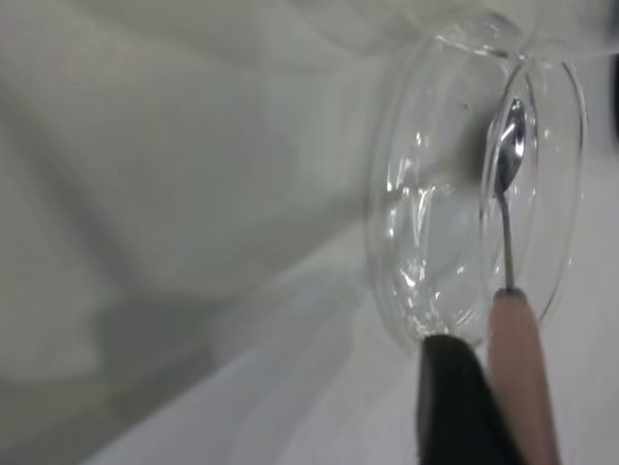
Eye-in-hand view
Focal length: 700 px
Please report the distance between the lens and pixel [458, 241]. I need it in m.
about 0.208 m

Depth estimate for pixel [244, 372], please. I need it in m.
about 0.134 m

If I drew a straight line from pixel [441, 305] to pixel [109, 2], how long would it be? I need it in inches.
about 5.3 in

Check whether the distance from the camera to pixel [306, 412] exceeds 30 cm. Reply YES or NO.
NO

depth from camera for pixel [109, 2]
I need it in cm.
about 9.9 cm

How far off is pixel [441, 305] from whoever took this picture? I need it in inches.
about 8.0 in

